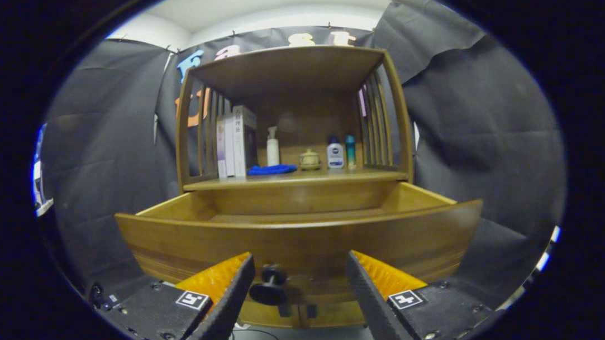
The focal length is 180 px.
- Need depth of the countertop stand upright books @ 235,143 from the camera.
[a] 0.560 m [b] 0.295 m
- a
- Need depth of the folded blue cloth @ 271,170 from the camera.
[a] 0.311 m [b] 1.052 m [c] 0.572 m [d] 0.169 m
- c
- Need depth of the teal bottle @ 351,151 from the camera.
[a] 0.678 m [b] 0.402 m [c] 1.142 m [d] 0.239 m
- a
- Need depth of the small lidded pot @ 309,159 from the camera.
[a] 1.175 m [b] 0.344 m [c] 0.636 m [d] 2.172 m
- c
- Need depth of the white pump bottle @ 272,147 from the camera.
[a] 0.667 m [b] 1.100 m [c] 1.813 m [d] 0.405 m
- a
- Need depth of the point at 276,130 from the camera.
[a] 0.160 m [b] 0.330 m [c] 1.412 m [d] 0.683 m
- d
